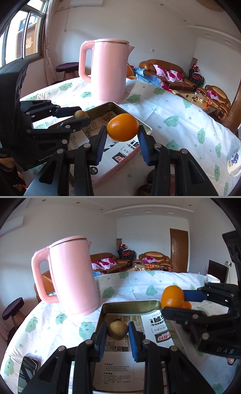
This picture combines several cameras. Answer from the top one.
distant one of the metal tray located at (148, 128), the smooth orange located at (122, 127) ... the metal tray
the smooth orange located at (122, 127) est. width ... 3.8 centimetres
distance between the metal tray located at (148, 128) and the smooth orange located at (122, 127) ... 12.2 centimetres
